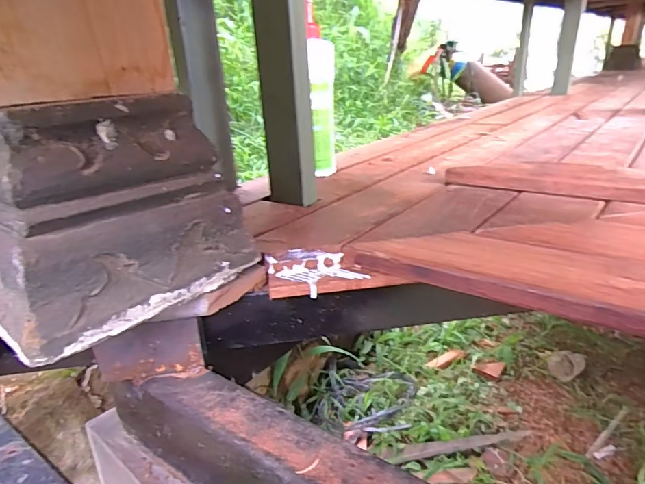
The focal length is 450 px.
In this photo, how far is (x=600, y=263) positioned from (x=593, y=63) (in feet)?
8.45

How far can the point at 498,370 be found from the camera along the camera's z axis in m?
1.38

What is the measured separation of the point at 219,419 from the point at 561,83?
1.67m

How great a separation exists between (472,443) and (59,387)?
957 millimetres

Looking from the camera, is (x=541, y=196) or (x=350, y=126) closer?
(x=541, y=196)

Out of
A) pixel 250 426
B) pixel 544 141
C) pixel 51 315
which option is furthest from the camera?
pixel 544 141

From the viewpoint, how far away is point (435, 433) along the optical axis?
1157mm

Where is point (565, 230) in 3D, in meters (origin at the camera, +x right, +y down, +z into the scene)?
(0.228, -0.010, 0.431)

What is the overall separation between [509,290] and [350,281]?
0.435 feet

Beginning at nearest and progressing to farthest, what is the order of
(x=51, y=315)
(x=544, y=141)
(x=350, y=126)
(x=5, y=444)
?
1. (x=5, y=444)
2. (x=51, y=315)
3. (x=544, y=141)
4. (x=350, y=126)

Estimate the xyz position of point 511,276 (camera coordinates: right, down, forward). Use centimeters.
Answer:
(14.7, 2.8, 35.4)

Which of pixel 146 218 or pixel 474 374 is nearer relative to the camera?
pixel 146 218

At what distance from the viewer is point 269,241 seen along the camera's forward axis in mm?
441

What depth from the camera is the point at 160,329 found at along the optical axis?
382 mm

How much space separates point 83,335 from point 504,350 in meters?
1.38

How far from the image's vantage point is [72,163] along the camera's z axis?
298mm

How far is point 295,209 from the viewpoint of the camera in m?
0.55

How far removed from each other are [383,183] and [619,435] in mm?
1030

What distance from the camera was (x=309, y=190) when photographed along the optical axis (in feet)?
1.85

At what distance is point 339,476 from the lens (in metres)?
0.29

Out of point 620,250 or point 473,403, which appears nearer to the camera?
point 620,250

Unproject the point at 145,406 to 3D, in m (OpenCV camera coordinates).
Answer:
(-0.161, 0.150, 0.396)

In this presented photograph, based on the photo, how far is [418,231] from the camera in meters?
0.45
